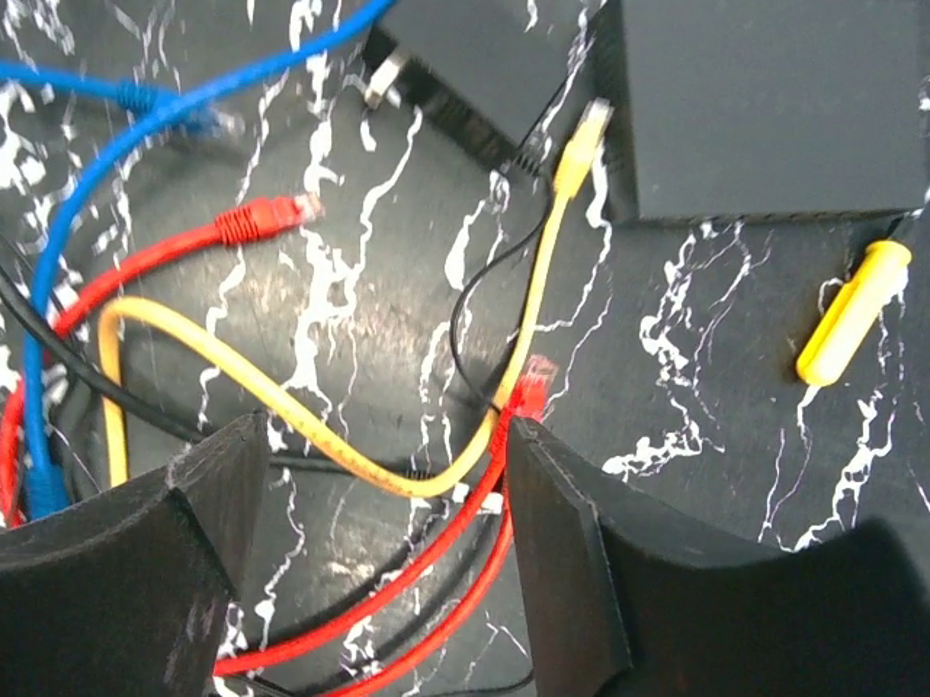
Query: If the black adapter block at (x=760, y=87) were nudged slightly to the right from the camera's view, would the black adapter block at (x=760, y=87) and the red plug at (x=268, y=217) end up closer together or further apart?
Result: further apart
Query: Imagine showing someone this image flipped left-to-right; which object would they see farther left, the black adapter block at (x=760, y=87) or the red plug?
Result: the black adapter block
